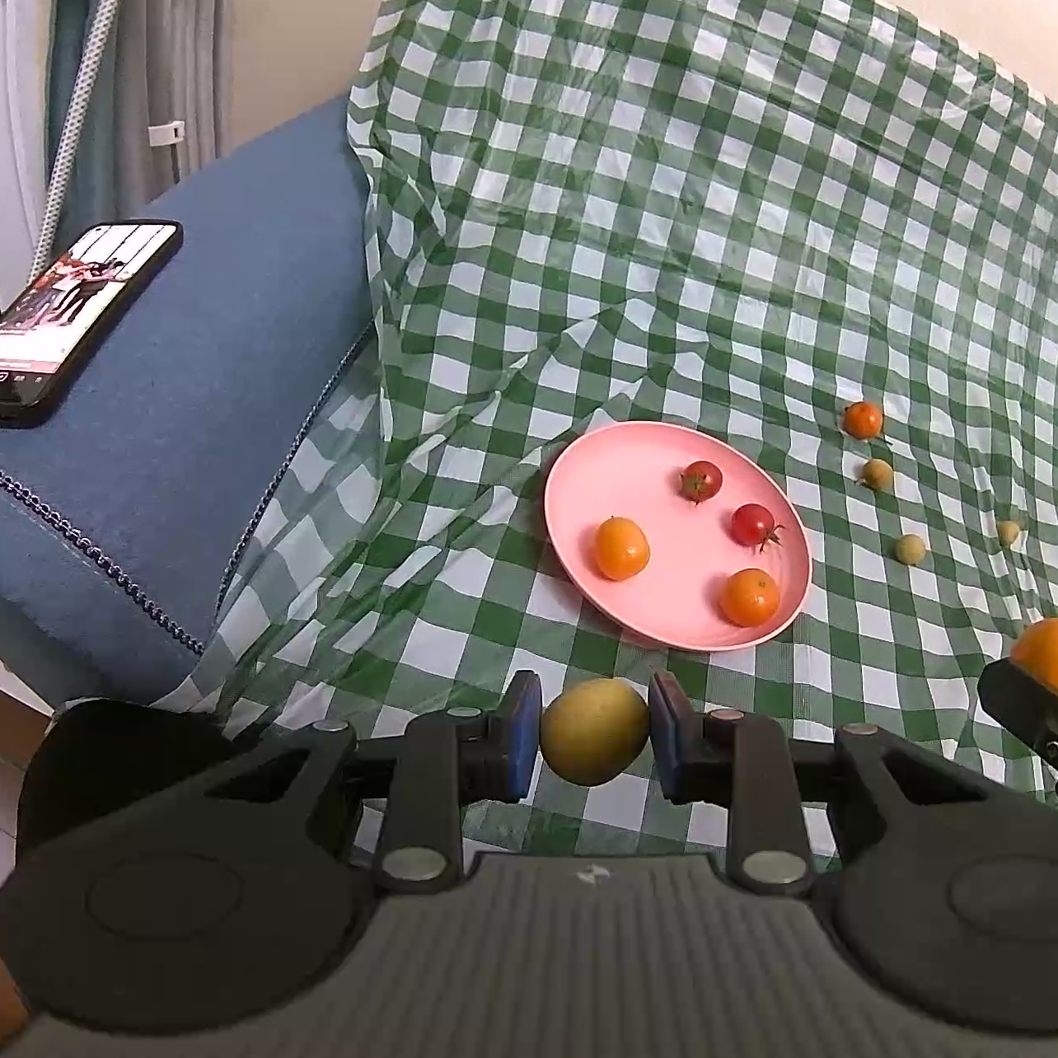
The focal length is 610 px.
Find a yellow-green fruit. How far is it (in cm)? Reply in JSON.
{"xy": [597, 725], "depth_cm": 12.7}
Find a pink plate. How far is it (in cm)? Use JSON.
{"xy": [624, 468], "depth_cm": 45.9}
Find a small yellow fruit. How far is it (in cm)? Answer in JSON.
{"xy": [909, 550], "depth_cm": 47.8}
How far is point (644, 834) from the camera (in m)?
0.306
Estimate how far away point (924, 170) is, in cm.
56.0
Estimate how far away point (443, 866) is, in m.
0.059
